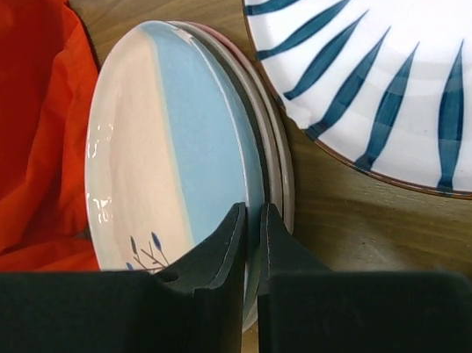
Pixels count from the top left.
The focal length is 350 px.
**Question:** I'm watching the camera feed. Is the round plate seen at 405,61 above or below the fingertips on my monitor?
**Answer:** Above.

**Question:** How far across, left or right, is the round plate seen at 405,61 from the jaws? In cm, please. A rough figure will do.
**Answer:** 6 cm to the right.

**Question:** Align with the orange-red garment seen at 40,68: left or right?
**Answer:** Left.

